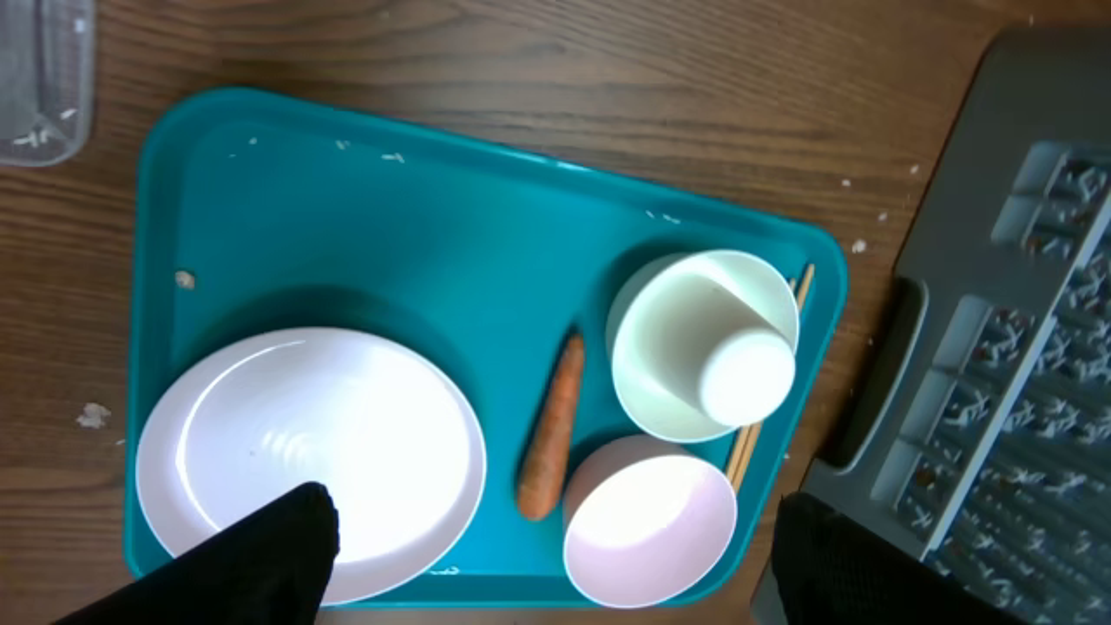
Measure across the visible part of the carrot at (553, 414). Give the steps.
Physical size ≈ 12.2 cm
Edge pixels: (533, 520), (569, 338)
Size in the image = √((569 − 533)² + (520 − 338)²) = 186 px
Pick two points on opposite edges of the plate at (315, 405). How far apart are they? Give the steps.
Physical size ≈ 18.4 cm
Edge pixels: (157, 408), (475, 509)
Size in the image = √((475 − 157)² + (509 − 408)²) = 334 px
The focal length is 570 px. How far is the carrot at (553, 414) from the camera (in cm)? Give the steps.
Depth = focal length × physical size / size in the image = 570 × 12.2 / 186 = 37.4 cm
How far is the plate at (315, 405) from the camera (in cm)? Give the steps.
Depth = focal length × physical size / size in the image = 570 × 18.4 / 334 = 31.4 cm
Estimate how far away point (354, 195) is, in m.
0.30
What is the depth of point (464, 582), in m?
0.40
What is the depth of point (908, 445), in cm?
37.7
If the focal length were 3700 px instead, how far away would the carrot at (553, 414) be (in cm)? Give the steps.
Depth = focal length × physical size / size in the image = 3700 × 12.2 / 186 = 242.7 cm
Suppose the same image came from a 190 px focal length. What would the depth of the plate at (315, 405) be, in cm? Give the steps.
Depth = focal length × physical size / size in the image = 190 × 18.4 / 334 = 10.5 cm
